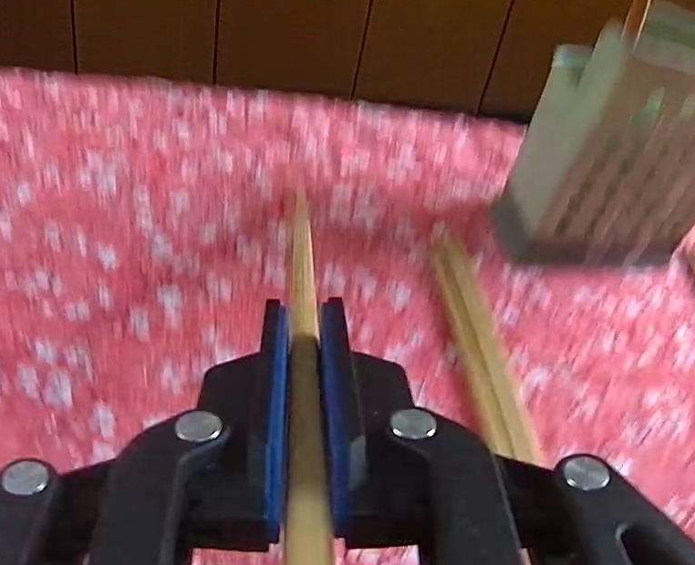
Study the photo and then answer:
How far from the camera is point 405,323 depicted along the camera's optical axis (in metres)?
0.27

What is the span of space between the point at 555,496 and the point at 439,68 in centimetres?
152.3

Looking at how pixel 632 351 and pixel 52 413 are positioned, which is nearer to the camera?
pixel 52 413

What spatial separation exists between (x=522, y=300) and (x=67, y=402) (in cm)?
22.8

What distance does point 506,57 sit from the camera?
1434 millimetres

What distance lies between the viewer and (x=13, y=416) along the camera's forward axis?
0.636ft

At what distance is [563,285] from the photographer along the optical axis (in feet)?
1.01

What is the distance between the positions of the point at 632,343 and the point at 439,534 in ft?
0.89

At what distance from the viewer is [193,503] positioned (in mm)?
68

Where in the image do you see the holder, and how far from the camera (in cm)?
[633, 161], 25.7 cm

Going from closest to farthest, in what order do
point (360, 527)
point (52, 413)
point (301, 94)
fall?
point (360, 527), point (52, 413), point (301, 94)

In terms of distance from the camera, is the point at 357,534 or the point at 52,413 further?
the point at 52,413

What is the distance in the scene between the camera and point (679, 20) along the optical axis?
0.839ft

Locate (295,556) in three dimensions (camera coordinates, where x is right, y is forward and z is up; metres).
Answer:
(-0.006, 0.069, -0.037)

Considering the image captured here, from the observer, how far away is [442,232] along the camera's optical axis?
317mm

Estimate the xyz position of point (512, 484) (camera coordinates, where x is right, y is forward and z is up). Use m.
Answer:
(0.023, 0.074, -0.029)

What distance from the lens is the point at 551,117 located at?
270 millimetres
